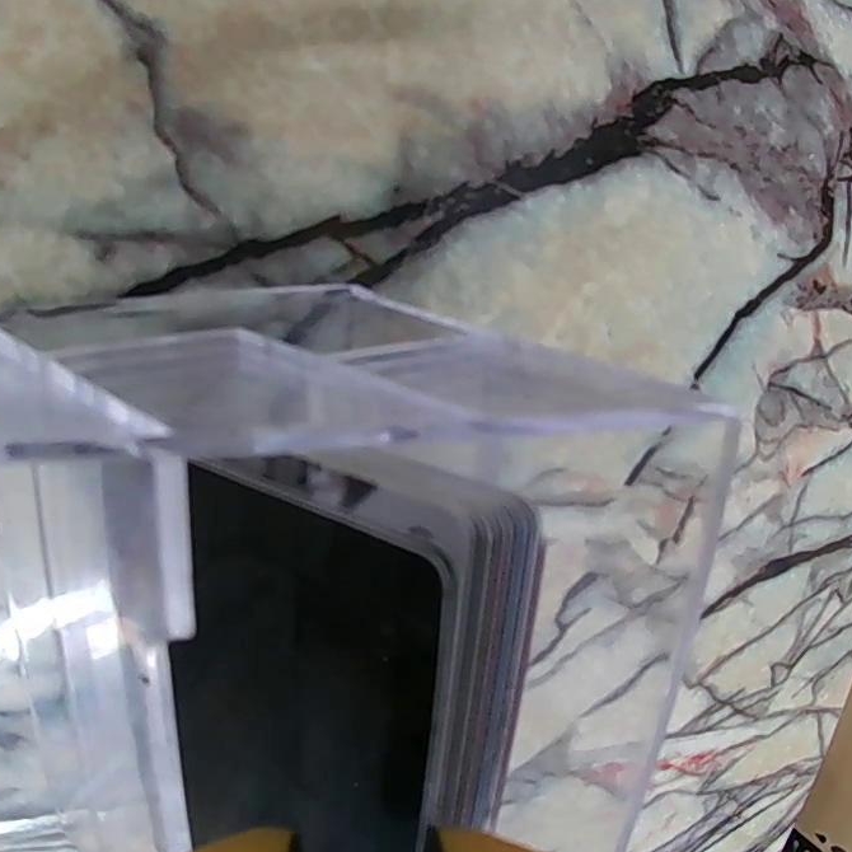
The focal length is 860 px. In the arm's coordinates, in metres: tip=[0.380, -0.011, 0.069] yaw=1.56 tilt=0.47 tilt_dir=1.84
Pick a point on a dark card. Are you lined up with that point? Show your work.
Dark card: at (310, 682)
Spot straight below the gripper: (386, 786)
Offset right in the image ≈ -0.005 m
Offset up in the image ≈ 0.010 m
Image right, in the arm's axes = (cos(yaw), sin(yaw)) = (cos(1.56), sin(1.56)) = (0.011, 1.000)
Image up, in the arm's axes = (-sin(yaw), cos(yaw)) = (-1.000, 0.011)
Move = offset right × image right + offset up × image up = -0.005 × (0.011, 1.000) + 0.010 × (-1.000, 0.011) = (-0.010, -0.005) m
Target = tip + move = (0.380, -0.011) + (-0.010, -0.005) = (0.370, -0.016) m
Distance to move = √((-0.010)² + (-0.005)²) = 0.011 m
Lined up (within 0.02 m)? 0.011 < 0.02, so yes
